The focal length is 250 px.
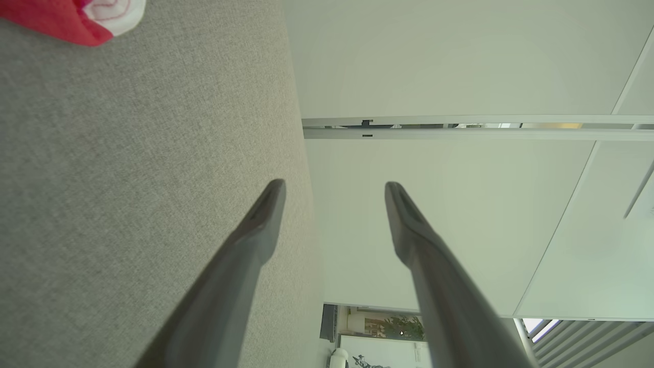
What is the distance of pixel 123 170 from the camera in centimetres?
13.0

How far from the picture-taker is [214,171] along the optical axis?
19.8cm

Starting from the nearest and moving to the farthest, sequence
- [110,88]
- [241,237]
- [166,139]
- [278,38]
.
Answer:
[241,237]
[110,88]
[166,139]
[278,38]

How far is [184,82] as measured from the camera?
16.4cm

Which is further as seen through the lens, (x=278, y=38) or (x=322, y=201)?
(x=322, y=201)

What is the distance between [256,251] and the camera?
0.076 m

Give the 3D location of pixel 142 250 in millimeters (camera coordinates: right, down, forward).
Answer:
(-108, 44, 144)

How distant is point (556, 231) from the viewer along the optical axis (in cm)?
97.4

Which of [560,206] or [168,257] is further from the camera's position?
[560,206]

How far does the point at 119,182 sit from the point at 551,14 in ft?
3.012

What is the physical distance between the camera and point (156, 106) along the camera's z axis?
5.72 inches

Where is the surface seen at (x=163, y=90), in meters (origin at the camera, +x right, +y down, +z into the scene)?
(-0.099, -0.052, 0.149)

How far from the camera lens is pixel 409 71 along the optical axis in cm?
73.1

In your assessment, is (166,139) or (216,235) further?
(216,235)

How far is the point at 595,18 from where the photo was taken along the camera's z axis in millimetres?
575

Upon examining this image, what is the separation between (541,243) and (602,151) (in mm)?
424

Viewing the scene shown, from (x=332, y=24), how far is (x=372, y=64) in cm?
15.6

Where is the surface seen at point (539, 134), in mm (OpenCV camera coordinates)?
(680, -134, 775)

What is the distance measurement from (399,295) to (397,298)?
0.030 meters

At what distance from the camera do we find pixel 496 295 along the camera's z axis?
1.196 m

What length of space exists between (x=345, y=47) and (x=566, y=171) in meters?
0.851

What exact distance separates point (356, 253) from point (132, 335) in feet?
3.659

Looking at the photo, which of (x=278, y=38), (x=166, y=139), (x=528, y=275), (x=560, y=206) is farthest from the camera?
(x=528, y=275)
